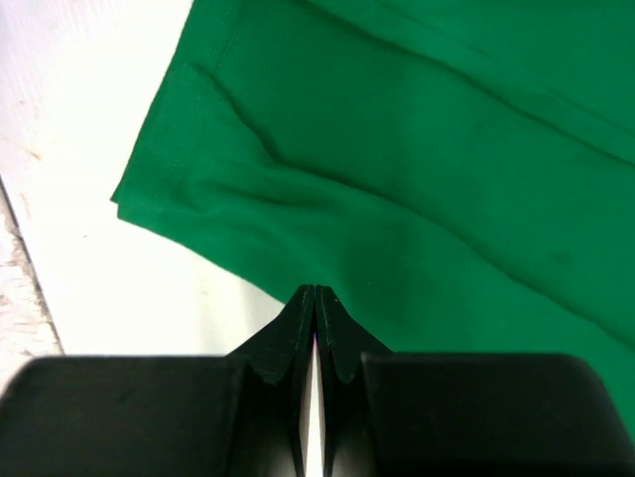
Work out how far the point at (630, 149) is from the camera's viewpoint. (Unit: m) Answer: 0.155 meters.
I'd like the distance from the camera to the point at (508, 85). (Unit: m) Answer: 0.154 meters.
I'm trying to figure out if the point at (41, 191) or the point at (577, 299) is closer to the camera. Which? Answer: The point at (577, 299).
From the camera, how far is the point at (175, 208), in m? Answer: 0.196 meters.
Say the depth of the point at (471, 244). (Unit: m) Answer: 0.182 meters.
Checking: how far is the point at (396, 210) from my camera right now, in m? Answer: 0.181 meters.
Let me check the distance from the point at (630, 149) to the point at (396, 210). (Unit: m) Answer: 0.095 meters.
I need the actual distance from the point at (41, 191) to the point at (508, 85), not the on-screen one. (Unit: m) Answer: 0.236 meters.
